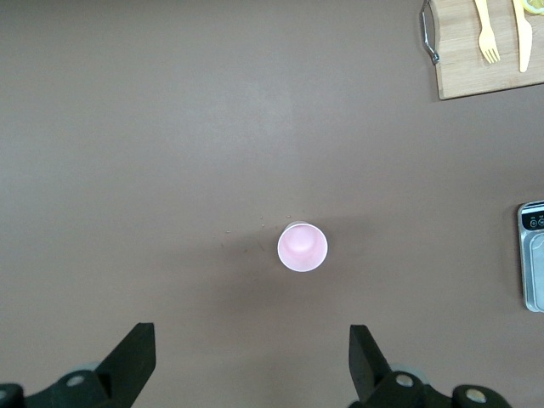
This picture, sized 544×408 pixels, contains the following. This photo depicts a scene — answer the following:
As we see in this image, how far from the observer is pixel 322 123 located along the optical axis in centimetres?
56.2

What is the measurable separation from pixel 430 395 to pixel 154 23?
615 millimetres

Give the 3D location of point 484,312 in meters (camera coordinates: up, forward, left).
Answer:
(-0.196, 0.612, -0.394)

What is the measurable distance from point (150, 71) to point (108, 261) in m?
0.339

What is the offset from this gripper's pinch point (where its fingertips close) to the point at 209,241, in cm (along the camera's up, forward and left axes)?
(0.1, 42.3, 10.6)

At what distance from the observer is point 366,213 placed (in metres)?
0.585

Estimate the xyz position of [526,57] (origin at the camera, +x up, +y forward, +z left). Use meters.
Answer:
(0.249, 0.541, -0.417)

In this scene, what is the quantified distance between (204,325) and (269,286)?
0.142 m

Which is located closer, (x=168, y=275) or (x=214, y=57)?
(x=214, y=57)

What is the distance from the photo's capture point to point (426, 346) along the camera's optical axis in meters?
0.620

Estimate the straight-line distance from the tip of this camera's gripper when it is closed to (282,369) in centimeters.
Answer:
52.0

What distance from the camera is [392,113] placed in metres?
0.561

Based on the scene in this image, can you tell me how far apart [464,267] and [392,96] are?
1.103 ft

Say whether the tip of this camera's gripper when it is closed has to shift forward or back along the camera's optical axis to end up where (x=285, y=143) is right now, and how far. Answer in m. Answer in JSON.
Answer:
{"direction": "forward", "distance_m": 0.401}

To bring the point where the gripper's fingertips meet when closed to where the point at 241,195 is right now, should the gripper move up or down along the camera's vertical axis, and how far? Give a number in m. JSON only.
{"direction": "up", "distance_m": 0.084}

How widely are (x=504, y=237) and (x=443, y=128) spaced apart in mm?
230

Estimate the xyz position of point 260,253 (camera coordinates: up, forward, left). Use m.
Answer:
(-0.083, 0.592, 0.025)

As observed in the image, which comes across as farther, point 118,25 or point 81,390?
point 118,25

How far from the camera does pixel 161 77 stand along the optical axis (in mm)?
547

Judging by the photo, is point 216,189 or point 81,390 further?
point 216,189

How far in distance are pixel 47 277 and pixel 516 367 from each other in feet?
2.940

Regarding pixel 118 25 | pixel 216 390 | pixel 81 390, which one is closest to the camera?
pixel 81 390

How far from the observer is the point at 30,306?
23.57 inches

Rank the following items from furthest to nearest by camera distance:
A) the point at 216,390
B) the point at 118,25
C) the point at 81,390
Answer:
the point at 216,390, the point at 118,25, the point at 81,390

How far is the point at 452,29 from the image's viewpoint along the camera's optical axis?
1.760 ft

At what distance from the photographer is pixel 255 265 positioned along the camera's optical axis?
1.952ft

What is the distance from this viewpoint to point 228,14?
535 millimetres
